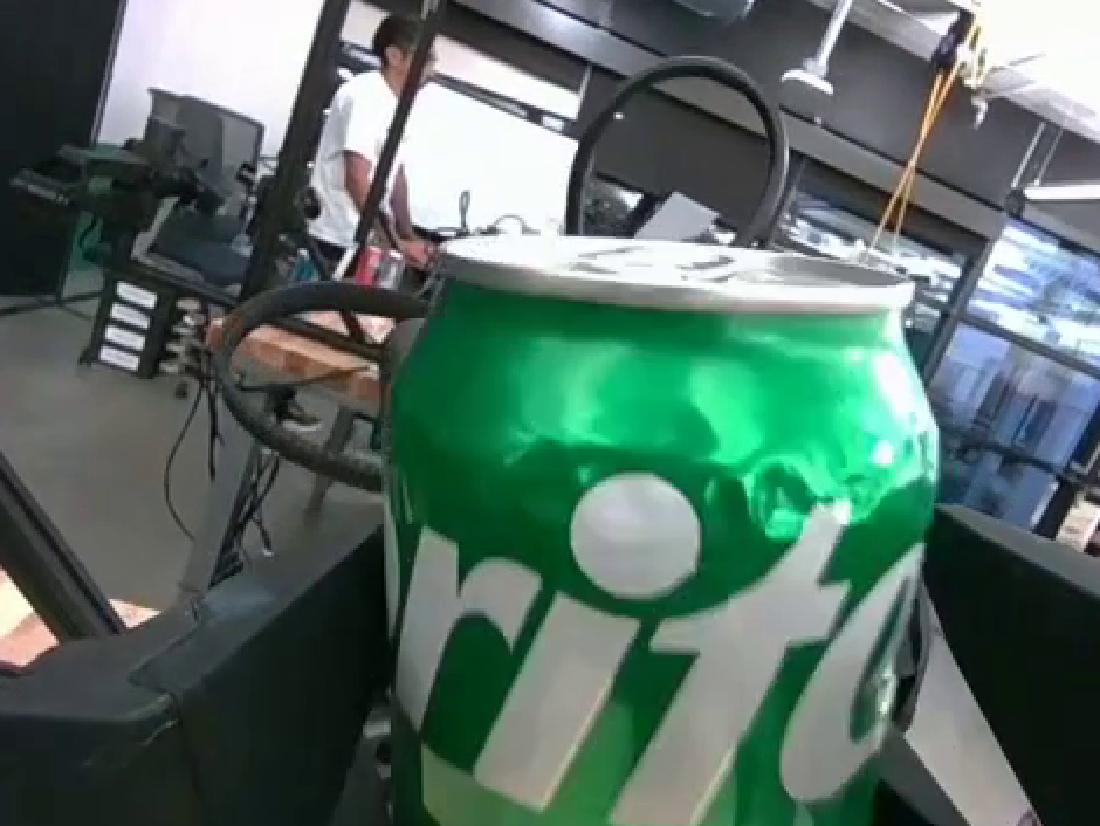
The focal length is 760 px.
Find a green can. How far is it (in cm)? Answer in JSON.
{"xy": [665, 436], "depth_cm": 6.5}
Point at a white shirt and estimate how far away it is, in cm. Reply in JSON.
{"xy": [363, 106], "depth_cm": 246.4}
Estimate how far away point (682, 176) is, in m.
4.233
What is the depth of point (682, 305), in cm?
6.6
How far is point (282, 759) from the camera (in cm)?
7.3
